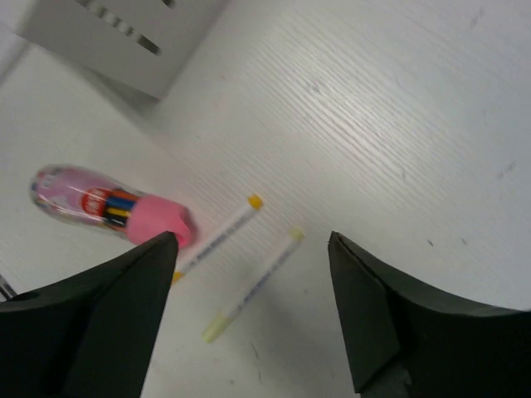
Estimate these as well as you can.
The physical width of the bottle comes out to 4 cm.
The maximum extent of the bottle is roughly 14 cm.
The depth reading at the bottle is 25 cm.
